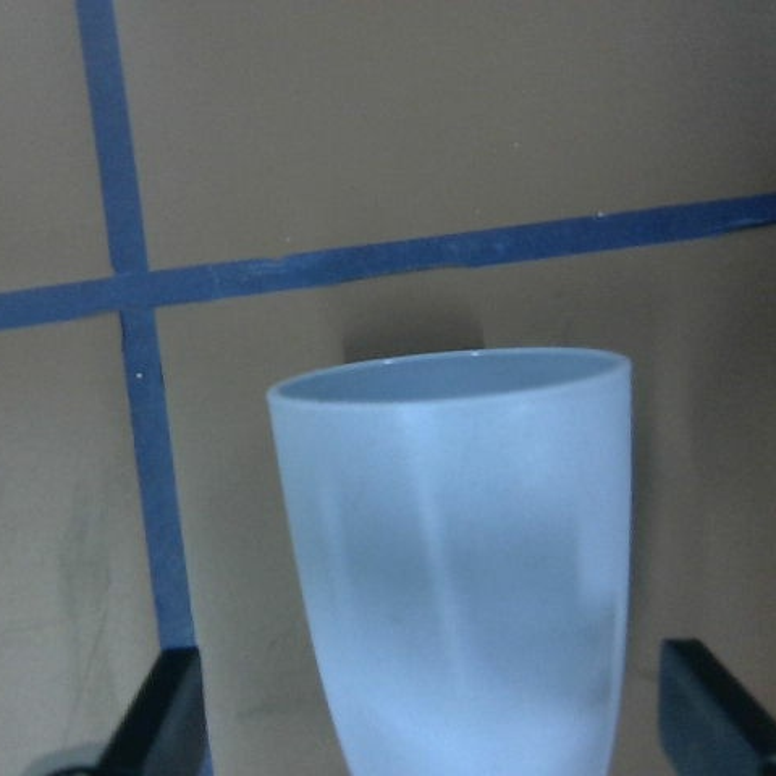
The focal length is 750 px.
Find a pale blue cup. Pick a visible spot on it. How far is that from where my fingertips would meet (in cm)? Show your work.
Where the fingertips would meet: at (425, 658), depth ~ 16.0 cm
Pale blue cup: at (455, 484), depth ~ 13.6 cm
Ahead = object depth - fingertip depth = 13.6 - 16.0 = -2.4 cm
Right of the fingertips ~ 0.4 cm
Down from the fingertips ~ -4.0 cm
Straight-line distance = sqrt(ahead**2 + right**2 + down**2) = sqrt((-2.4)**2 + 0.4**2 + (-4.0)**2) = 4.7 cm
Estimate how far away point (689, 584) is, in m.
0.211
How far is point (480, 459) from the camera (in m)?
0.135
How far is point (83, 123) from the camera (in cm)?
20.3
